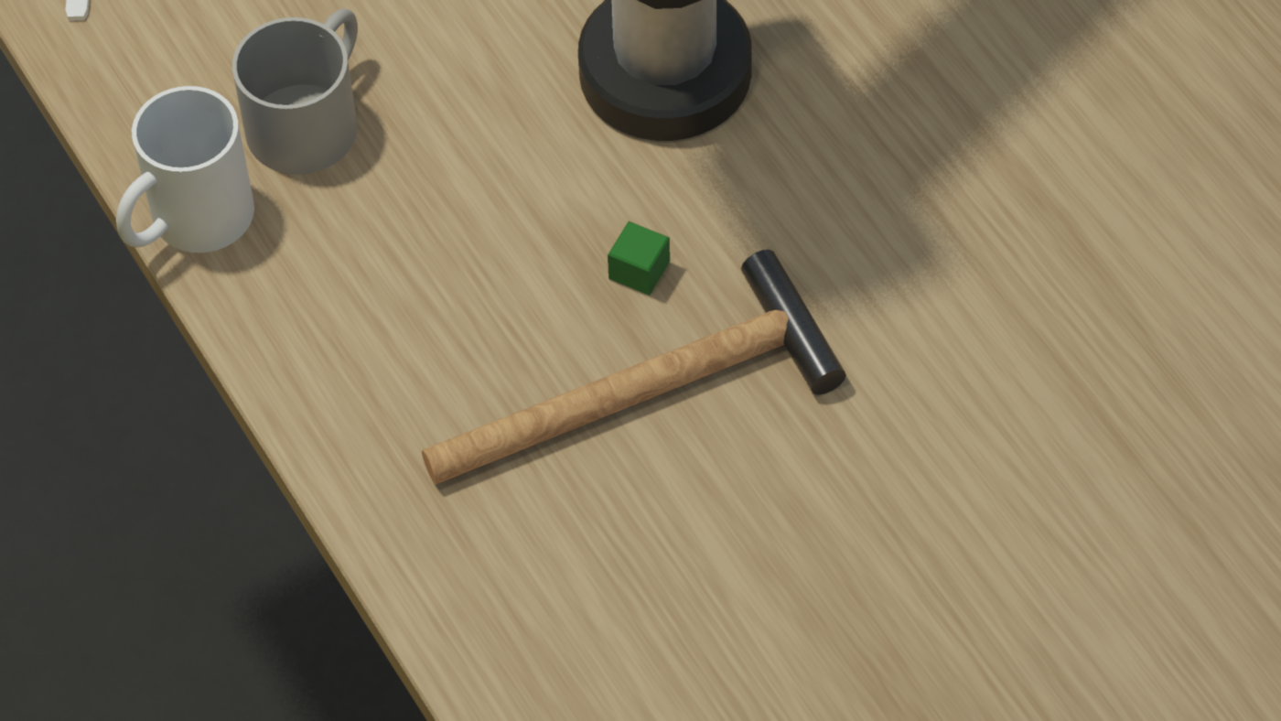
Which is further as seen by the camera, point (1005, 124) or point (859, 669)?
point (1005, 124)

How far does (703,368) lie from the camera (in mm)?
2253

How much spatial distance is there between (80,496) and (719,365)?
114.3 centimetres

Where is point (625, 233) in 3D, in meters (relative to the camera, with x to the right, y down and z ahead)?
(-0.010, -0.088, 2.298)

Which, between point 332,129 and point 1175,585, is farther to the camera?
point 332,129

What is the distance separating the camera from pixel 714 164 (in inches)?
93.26

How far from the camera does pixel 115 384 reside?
3.291m

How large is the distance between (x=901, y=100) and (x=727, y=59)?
0.131 m

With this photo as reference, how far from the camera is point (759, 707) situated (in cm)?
213.3

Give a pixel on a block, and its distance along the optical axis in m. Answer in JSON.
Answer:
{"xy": [639, 258], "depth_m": 2.286}

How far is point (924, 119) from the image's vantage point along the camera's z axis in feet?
7.833

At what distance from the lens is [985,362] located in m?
2.273

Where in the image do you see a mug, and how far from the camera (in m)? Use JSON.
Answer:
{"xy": [297, 91], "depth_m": 2.405}

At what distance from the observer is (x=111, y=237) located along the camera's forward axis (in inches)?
133.40

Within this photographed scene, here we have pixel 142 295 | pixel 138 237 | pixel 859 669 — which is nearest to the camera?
pixel 859 669

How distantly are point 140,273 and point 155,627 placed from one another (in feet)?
1.348

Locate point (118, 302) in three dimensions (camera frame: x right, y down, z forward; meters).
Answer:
(-0.528, -0.059, 3.345)

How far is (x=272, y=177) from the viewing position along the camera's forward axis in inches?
93.28

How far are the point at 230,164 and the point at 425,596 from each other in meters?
0.335
